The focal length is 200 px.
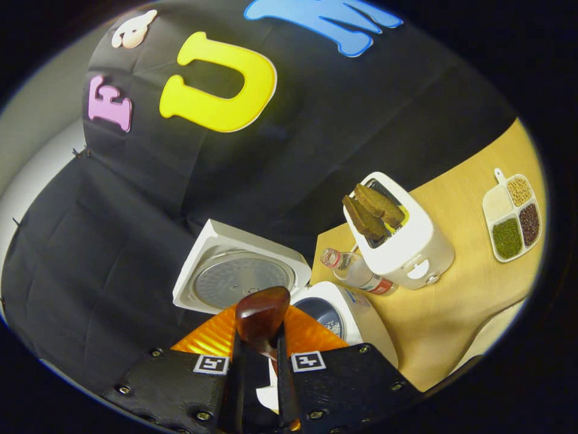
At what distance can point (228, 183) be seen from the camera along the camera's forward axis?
0.618 metres

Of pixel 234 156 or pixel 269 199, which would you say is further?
pixel 269 199

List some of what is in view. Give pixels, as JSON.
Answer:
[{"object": "pot", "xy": [323, 314]}]

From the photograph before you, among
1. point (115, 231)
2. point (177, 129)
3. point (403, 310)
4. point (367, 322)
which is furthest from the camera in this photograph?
point (115, 231)

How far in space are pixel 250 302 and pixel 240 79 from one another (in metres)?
0.504

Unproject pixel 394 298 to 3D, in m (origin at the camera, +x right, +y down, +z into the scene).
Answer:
(0.237, 0.194, 0.345)

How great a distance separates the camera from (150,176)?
61.9cm

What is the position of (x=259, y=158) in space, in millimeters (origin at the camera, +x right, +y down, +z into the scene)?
(-80, -190, 536)

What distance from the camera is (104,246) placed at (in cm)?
52.7

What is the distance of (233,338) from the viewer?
8.3 centimetres

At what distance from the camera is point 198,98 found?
0.387 m

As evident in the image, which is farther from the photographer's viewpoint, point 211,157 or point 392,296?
point 211,157

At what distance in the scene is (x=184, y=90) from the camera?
362 millimetres

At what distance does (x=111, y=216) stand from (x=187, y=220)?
391mm

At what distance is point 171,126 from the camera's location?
0.467 m

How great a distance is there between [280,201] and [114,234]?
72.9 centimetres

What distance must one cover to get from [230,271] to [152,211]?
2.081 ft

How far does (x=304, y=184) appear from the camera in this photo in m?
0.582
